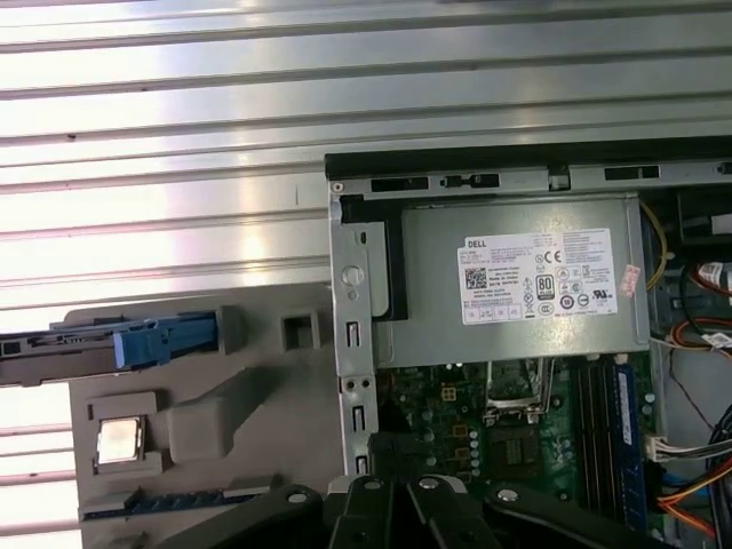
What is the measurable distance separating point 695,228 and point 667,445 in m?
0.190

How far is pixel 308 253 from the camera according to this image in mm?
380

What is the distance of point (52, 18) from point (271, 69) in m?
0.193

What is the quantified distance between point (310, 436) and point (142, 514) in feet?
0.444

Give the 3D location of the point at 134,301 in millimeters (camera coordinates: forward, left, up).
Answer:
(375, 190, -18)

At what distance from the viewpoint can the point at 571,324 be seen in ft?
0.727

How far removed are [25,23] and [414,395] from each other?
45.2 cm

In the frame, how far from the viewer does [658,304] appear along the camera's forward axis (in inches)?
14.51

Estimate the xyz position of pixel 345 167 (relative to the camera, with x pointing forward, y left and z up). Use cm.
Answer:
(20.8, 0.8, 5.1)

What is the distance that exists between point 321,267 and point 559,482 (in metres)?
0.258

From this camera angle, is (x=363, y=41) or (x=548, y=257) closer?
(x=548, y=257)

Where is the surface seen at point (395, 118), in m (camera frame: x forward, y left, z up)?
(0.387, -0.027, 0.138)

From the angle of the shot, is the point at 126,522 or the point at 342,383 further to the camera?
the point at 126,522

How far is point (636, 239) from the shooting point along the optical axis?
224 millimetres

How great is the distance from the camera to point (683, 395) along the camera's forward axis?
1.244 feet

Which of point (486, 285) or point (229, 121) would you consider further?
point (229, 121)

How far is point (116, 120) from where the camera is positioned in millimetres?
382

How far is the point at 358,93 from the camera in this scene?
38.7cm

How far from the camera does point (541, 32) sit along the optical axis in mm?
394

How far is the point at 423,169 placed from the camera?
21.2 cm

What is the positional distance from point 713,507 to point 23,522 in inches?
20.76
